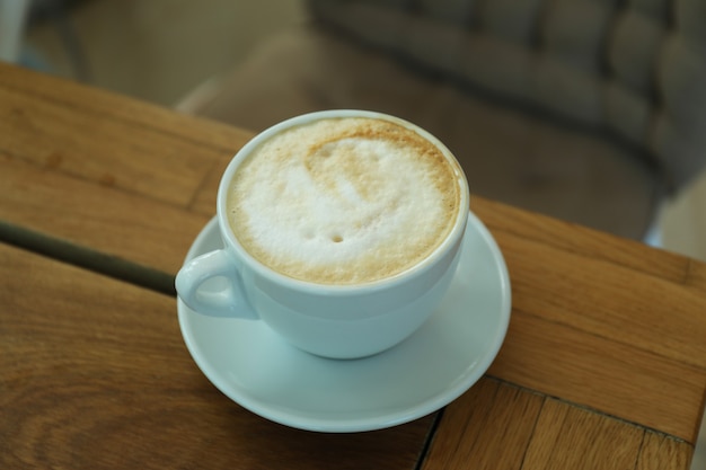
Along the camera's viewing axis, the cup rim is four hundred thirty-eight millimetres out.
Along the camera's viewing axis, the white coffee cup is four hundred forty millimetres out.
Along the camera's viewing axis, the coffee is four hundred seventy-two millimetres out.
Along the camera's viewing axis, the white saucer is four hundred eighty-one millimetres out.
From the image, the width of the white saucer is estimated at one hundred twenty-nine millimetres.
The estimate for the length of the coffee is ninety-seven millimetres.
